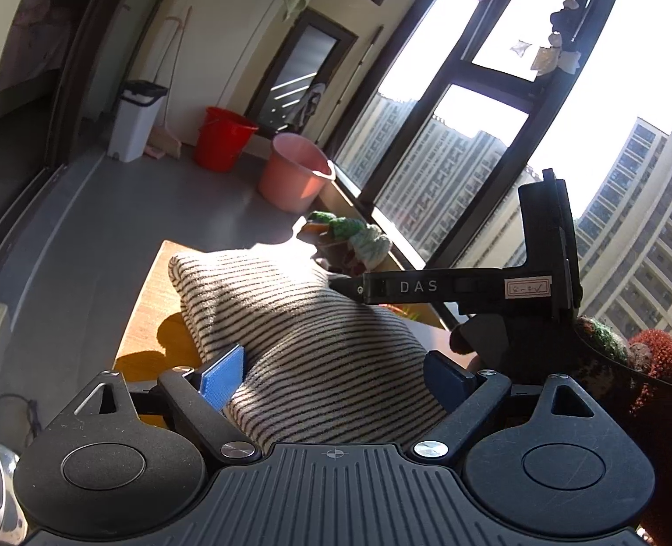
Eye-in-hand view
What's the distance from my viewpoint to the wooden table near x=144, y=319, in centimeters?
about 17.9 cm

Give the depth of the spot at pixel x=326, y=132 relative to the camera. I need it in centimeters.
about 221.4 cm

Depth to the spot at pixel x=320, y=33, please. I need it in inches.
about 69.1 in

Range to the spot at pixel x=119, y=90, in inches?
about 55.4 in

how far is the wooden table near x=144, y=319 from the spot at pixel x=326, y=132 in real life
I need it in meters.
about 2.288 m

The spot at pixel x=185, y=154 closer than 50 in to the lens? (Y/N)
N

